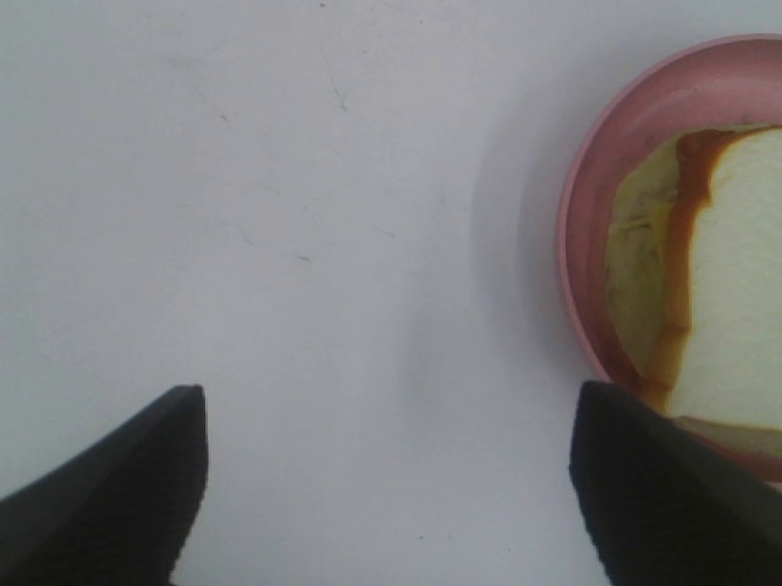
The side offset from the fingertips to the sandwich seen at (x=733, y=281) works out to 6 in right.
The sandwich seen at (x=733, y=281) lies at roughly 10 in from the camera.
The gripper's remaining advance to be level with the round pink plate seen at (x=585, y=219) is 7 in.
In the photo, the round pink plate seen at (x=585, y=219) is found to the right of the gripper.
